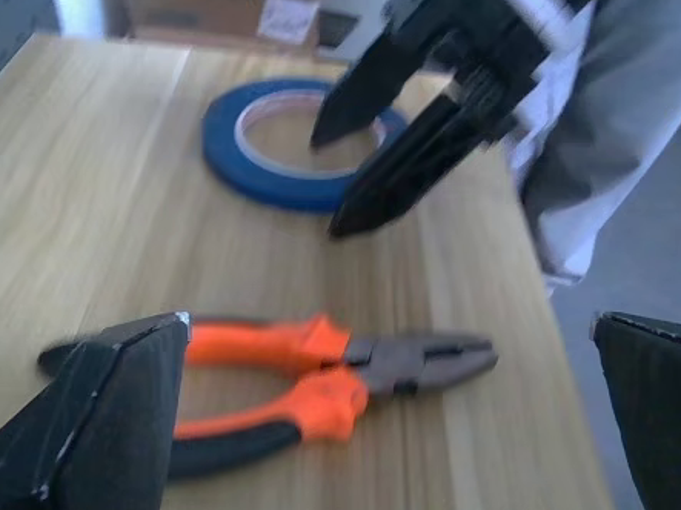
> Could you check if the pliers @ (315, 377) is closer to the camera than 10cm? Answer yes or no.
no
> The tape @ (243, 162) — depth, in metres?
It's roughly 0.302m from the lens.
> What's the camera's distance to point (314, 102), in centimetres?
Approximately 36.1cm.
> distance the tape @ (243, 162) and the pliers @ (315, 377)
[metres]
About 0.139m.
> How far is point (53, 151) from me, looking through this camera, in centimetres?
The depth is 30.4cm.
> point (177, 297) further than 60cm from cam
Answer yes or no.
no
